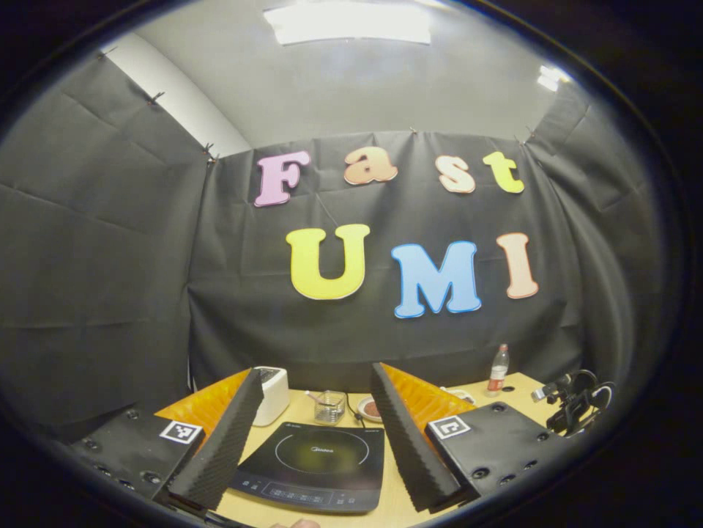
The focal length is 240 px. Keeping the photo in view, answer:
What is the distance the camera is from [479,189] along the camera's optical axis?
999 mm

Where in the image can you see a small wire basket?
(329,408)

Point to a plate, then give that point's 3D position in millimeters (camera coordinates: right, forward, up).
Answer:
(370, 408), at (88, 643, -537)

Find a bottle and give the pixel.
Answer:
(498, 370)

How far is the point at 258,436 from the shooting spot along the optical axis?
1.472 feet

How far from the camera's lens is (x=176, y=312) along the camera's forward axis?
81.5 cm

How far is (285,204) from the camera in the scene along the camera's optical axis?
1.048 meters

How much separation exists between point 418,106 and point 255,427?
9.309 ft

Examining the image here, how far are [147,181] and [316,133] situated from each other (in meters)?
2.069

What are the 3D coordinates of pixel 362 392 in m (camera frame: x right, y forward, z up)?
(0.069, 0.801, -0.572)

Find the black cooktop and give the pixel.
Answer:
[313, 466]

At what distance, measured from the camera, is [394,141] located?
110.7cm

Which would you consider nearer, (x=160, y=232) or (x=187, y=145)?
(x=160, y=232)

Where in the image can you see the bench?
(387, 506)

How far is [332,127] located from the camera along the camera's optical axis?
2.165 meters

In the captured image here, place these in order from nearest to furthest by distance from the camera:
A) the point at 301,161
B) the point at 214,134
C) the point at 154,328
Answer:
the point at 154,328 → the point at 301,161 → the point at 214,134

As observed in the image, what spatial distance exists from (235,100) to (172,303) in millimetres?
2274

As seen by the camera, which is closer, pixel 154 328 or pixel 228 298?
pixel 154 328

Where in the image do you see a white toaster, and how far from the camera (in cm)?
[272, 394], 57.3 cm

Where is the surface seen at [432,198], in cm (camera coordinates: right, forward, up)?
(38.3, 100.2, 33.6)

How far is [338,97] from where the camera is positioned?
1747 millimetres

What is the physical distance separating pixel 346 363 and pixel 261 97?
257.4 cm

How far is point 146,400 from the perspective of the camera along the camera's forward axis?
492 mm
